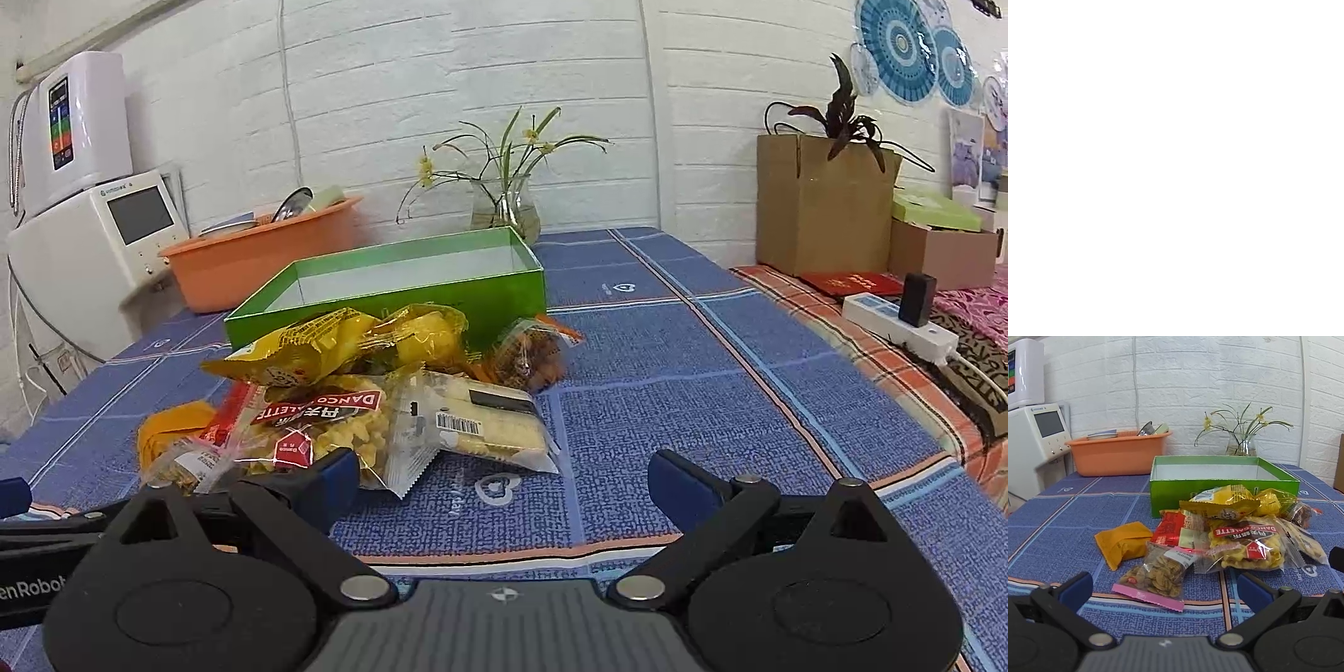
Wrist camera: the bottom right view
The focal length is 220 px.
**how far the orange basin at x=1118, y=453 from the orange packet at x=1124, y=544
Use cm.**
Just about 39.9 centimetres.

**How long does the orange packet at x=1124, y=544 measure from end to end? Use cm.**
I'd say 8.1 centimetres.

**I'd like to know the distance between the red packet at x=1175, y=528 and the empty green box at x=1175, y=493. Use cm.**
Best guess: 8.9 centimetres.

